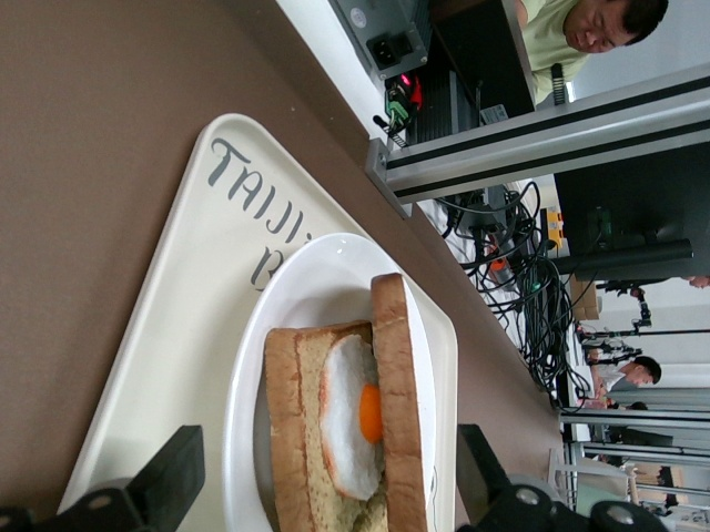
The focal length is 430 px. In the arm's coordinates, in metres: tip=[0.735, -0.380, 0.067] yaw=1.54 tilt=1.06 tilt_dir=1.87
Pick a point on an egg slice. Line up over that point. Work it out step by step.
Egg slice: pixel (353, 416)
Spot straight below the gripper: (244, 425)
Error right in the picture ≈ 0.066 m
Error up in the picture ≈ -0.004 m
Picture right, in the arm's axes = (cos(yaw), sin(yaw)) = (cos(1.54), sin(1.54)) = (0.031, 1.000)
Picture up, in the arm's axes = (-sin(yaw), cos(yaw)) = (-1.000, 0.031)
Move = error right × picture right + error up × picture up = 0.066 × (0.031, 1.000) + (-0.004) × (-1.000, 0.031) = (0.006, 0.066) m
New position = tip + move = (0.735, -0.380) + (0.006, 0.066) = (0.741, -0.314) m
Distance to move = √(0.006² + 0.066²) = 0.066 m
Already lined up (within 0.02 m)? 0.066 ≥ 0.02, so no
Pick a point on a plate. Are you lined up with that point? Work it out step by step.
Plate: pixel (291, 300)
Spot straight below the gripper: (244, 425)
Error right in the picture ≈ 0.038 m
Error up in the picture ≈ 0.059 m
Picture right, in the arm's axes = (cos(yaw), sin(yaw)) = (cos(1.54), sin(1.54)) = (0.031, 1.000)
Picture up, in the arm's axes = (-sin(yaw), cos(yaw)) = (-1.000, 0.031)
Move = error right × picture right + error up × picture up = 0.038 × (0.031, 1.000) + 0.059 × (-1.000, 0.031) = (-0.058, 0.040) m
New position = tip + move = (0.735, -0.380) + (-0.058, 0.040) = (0.677, -0.340) m
Distance to move = √((-0.058)² + 0.040²) = 0.070 m
Lined up (within 0.02 m)? 0.070 ≥ 0.02, so no
